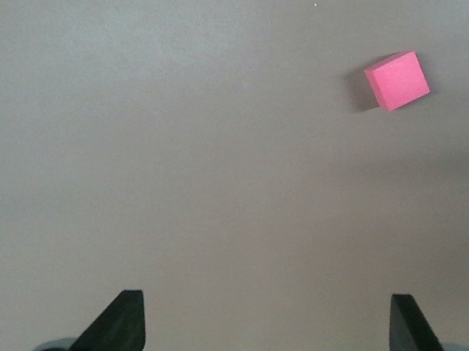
The sideways correction needed to align the end effector with the pink cube at pixel 397,79 is 14.4 cm to the right.
The camera sees the pink cube at pixel 397,79 at a depth of 54.5 cm.
